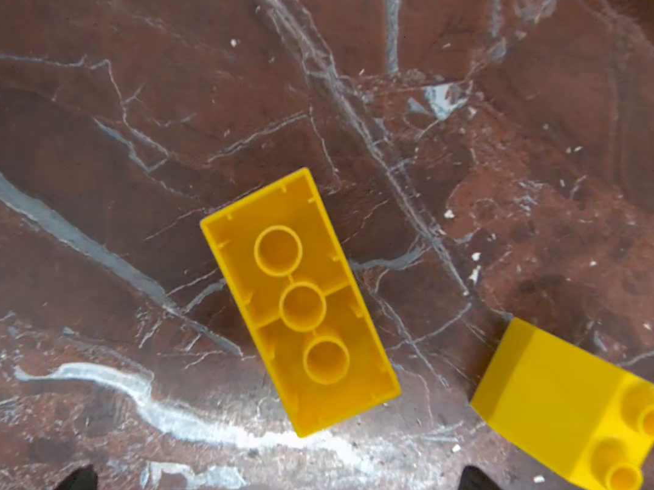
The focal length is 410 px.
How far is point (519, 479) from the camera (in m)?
0.141
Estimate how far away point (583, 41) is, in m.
0.122
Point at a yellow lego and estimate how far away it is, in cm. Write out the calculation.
Position in the image: (271, 238)
Edge pixels: (252, 193), (352, 415)
Span in the image = √((352 - 252)² + (415 - 193)²) = 243 px
Actual span ≈ 6.5 cm
Depth = focal length × actual span / span in the image = 410 × 6.5 / 243 = 11.0 cm
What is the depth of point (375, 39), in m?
0.123
